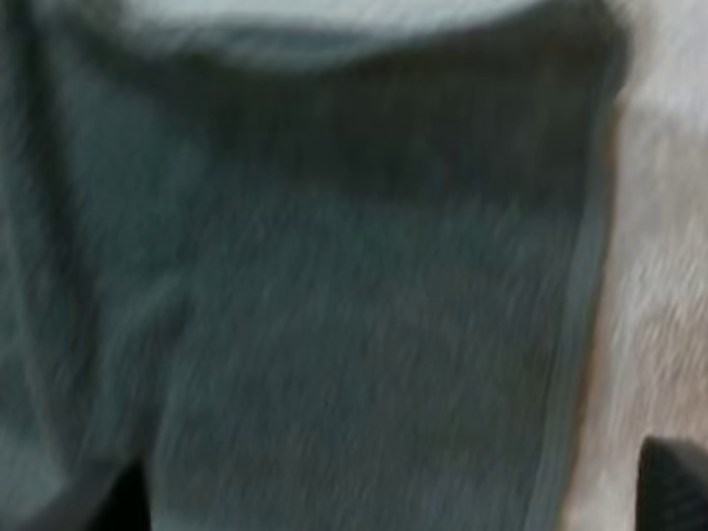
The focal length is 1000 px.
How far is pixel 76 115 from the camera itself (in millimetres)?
335

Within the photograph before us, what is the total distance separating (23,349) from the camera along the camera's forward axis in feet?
1.07

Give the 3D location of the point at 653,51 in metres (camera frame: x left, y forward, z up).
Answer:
(-0.077, 0.261, 0.055)

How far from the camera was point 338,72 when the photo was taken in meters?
0.29

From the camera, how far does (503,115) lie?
0.28 m

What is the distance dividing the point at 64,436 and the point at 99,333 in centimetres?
3.4

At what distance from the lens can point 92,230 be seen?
324 mm

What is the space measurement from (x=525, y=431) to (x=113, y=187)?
0.509 feet

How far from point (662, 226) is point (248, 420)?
0.415 ft

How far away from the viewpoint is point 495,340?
26.6 centimetres

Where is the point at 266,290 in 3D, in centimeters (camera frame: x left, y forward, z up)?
(2.6, 29.5, -0.8)

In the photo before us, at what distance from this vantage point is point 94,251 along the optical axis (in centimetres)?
32.2

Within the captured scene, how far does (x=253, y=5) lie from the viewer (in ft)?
1.03

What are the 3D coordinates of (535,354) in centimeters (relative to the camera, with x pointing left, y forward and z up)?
(-4.7, 26.1, -2.3)

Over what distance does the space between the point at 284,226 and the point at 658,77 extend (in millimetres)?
111

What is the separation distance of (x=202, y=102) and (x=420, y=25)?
0.240ft

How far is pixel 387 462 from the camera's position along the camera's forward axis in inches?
10.69

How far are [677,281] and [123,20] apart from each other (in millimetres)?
196
